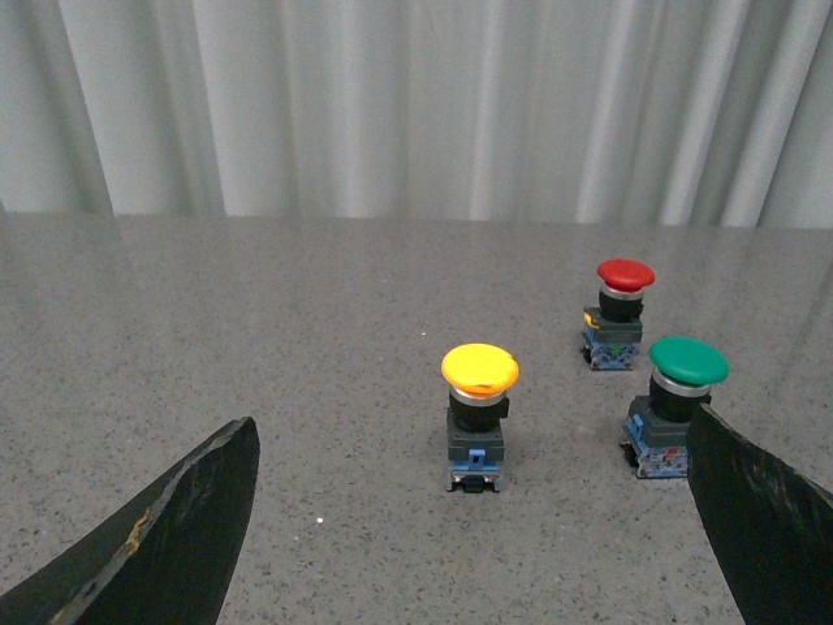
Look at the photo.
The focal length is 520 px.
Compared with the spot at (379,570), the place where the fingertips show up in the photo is higher.
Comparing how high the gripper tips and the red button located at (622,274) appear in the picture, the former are lower.
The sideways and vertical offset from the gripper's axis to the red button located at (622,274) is 13.3 cm to the right and 8.1 cm down.
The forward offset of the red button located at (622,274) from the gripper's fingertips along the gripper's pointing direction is 24.6 cm.
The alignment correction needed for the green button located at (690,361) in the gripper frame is 13.4 cm to the right and 8.4 cm down.
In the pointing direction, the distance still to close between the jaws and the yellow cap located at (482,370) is 13.1 cm.
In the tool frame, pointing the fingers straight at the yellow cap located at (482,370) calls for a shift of 2.4 cm to the right and 7.9 cm down.
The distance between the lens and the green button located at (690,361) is 26.9 cm.
